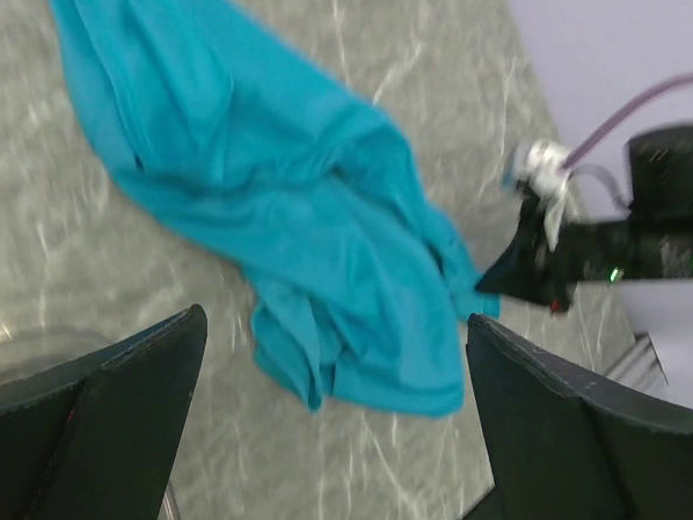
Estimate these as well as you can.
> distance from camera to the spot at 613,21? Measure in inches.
25.4 inches
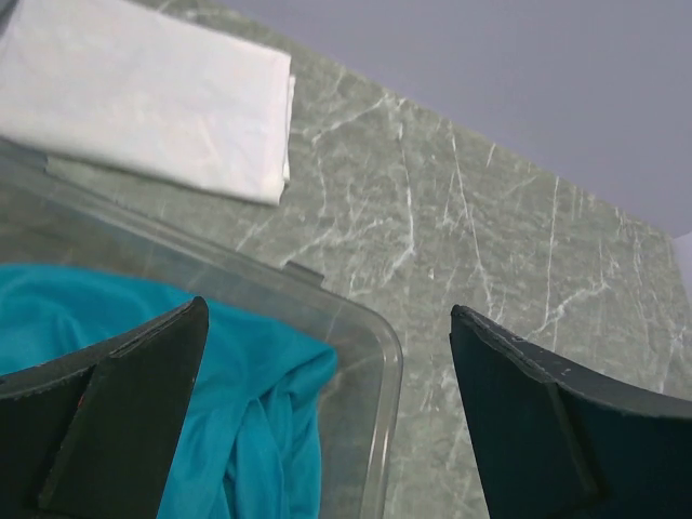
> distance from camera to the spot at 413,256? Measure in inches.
20.8 inches
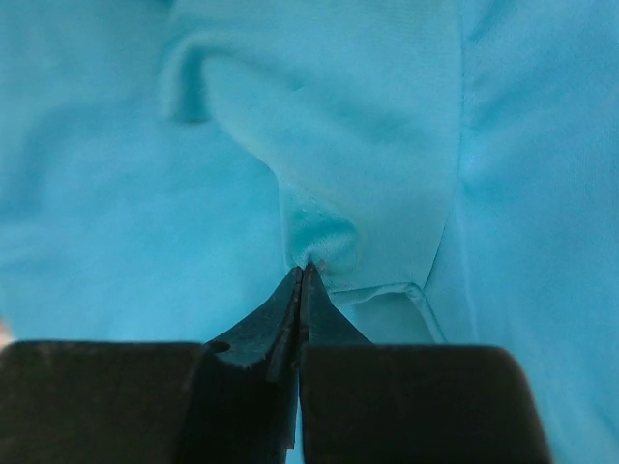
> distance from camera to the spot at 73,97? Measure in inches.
6.8 inches
